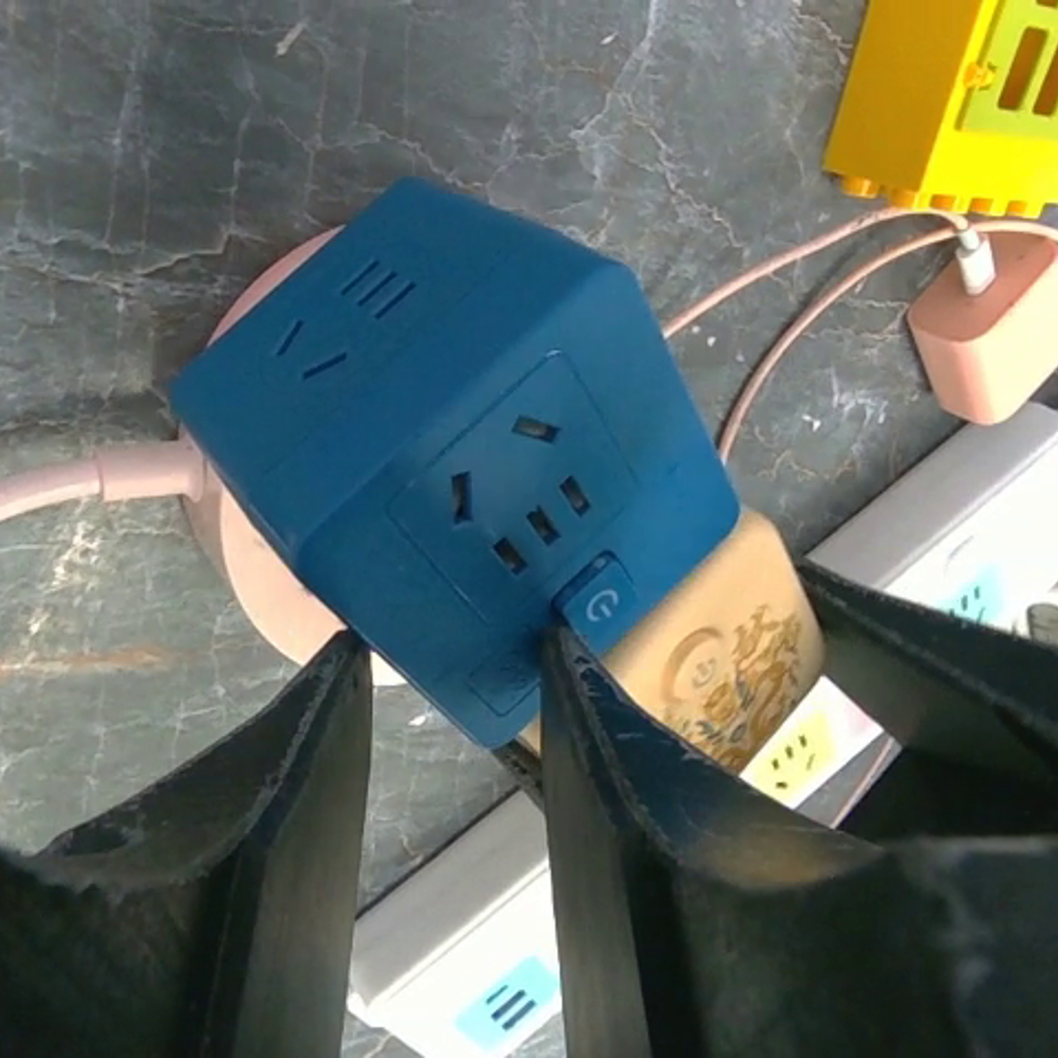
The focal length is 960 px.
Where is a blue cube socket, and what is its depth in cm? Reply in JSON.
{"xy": [437, 408], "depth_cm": 12.1}
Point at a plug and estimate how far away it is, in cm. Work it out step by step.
Pixel: (995, 340)
Edge pixels: (980, 252), (1003, 420)
Apparent size = √((1003 - 980)² + (420 - 252)²) = 170 px
True size ≈ 5.3 cm
Distance = focal length × true size / apparent size = 960 × 5.3 / 170 = 29.9 cm
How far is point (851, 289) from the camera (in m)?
0.275
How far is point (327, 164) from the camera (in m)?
0.185
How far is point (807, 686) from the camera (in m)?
0.190
